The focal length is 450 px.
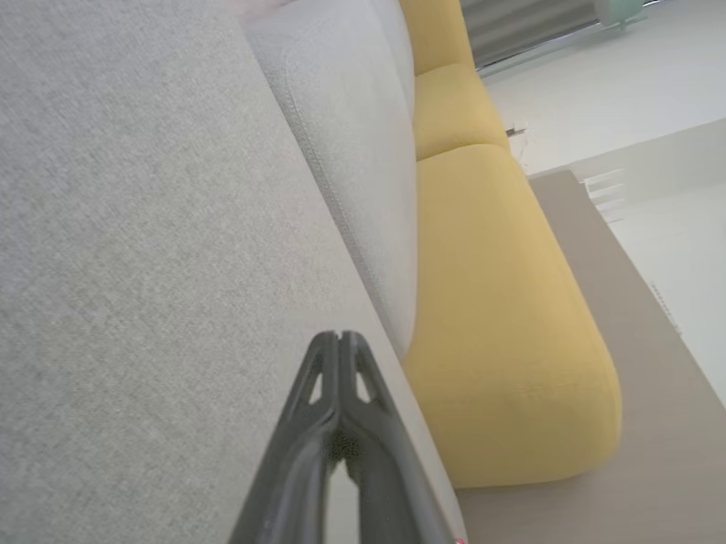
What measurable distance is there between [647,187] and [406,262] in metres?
1.591

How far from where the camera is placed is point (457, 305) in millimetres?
954

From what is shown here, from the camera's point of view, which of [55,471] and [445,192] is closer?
[55,471]

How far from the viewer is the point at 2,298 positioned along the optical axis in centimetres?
12.7

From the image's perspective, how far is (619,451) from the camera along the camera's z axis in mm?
911

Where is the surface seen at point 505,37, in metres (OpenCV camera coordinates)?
(1.040, -1.709, 3.426)

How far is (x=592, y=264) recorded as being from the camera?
4.622 ft

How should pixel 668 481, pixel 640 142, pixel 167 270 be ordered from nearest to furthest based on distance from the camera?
pixel 167 270
pixel 668 481
pixel 640 142

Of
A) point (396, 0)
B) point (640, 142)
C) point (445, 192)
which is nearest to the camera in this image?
point (445, 192)

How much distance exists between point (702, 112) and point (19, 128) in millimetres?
2348

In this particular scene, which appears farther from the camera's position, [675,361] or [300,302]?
[675,361]

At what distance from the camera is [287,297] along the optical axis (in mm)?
288

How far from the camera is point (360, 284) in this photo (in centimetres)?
48.4

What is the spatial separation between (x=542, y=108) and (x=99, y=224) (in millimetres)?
2661

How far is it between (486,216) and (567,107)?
152.3 centimetres

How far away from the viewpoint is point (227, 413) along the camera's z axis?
0.206m

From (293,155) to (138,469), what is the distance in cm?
29.9

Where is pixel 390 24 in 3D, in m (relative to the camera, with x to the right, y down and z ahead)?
(0.107, -0.975, 1.830)

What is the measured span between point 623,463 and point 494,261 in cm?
49.2

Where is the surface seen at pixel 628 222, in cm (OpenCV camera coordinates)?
(110.8, -20.4, 193.3)

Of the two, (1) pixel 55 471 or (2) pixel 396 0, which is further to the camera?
(2) pixel 396 0

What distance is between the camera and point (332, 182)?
0.615 m

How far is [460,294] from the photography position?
38.57 inches
